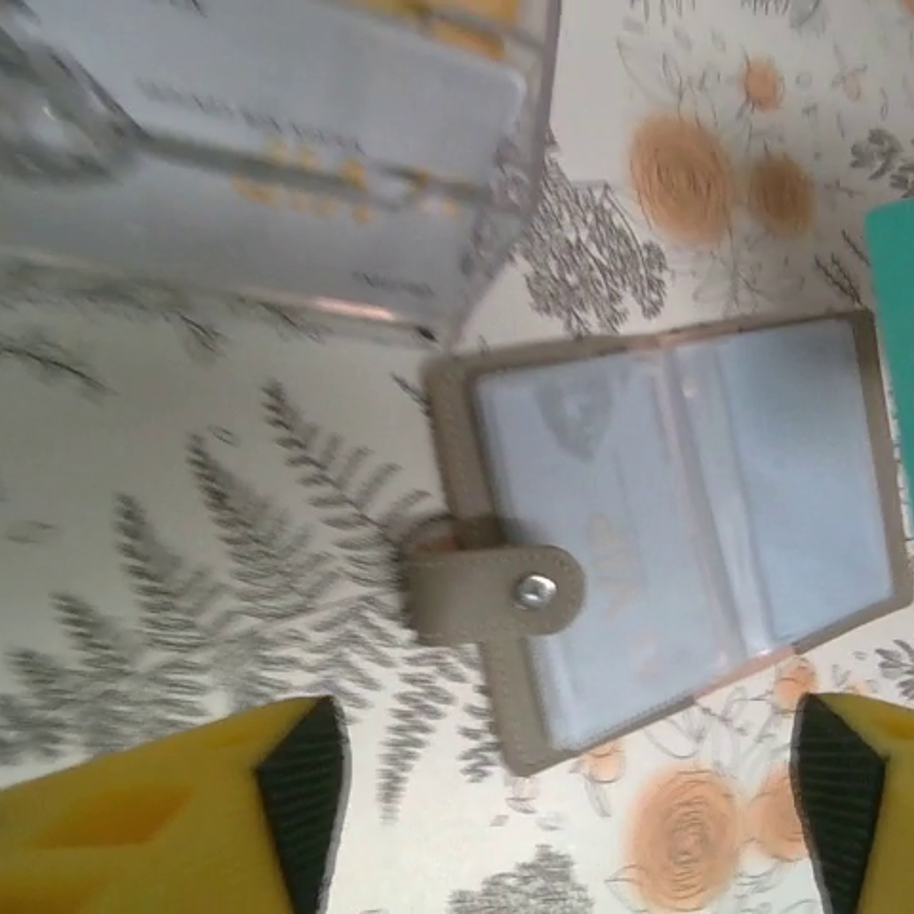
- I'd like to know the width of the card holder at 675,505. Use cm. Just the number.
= 10.3
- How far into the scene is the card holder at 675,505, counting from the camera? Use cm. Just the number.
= 20.5
